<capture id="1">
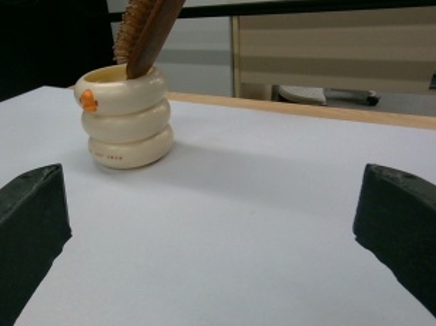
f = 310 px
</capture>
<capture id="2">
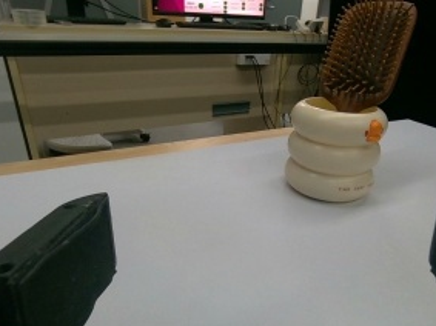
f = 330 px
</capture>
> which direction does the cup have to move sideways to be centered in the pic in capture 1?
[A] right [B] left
A
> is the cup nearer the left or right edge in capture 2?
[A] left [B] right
B
